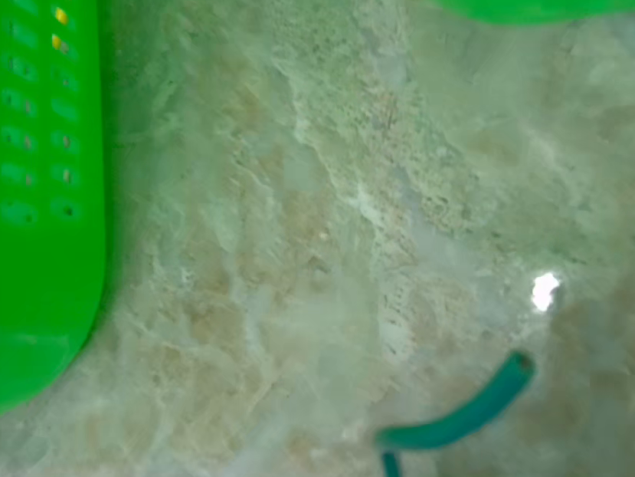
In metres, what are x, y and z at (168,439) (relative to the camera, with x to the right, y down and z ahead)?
(-0.036, 0.047, 0.135)

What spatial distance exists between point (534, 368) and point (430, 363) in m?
0.02

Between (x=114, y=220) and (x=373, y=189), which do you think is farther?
(x=114, y=220)

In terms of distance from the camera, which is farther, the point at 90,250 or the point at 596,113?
the point at 90,250

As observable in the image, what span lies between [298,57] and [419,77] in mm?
32

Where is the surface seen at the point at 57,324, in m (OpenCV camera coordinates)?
(-0.059, 0.019, 0.134)

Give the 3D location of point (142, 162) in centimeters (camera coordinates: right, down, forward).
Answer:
(-4.5, -1.9, 15.1)

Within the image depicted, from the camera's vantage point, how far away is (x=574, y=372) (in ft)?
0.29

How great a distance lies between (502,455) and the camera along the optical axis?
9.4cm

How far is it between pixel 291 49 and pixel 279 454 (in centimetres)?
9.0

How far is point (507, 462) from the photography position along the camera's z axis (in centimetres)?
9.3

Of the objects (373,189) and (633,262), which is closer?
(633,262)

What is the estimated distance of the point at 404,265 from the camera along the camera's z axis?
0.11m

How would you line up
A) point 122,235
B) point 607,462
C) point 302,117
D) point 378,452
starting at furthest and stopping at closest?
1. point 122,235
2. point 302,117
3. point 378,452
4. point 607,462

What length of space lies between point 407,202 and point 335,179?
0.02 m

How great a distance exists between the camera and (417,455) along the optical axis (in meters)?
0.10

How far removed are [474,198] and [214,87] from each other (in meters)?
0.07

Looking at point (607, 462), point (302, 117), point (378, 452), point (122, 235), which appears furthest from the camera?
point (122, 235)

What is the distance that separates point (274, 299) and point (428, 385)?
4.2 centimetres

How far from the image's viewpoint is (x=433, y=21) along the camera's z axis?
114 millimetres

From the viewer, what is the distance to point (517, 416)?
0.09 m

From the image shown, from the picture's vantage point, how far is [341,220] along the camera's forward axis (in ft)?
0.39

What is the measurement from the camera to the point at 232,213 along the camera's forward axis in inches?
5.29
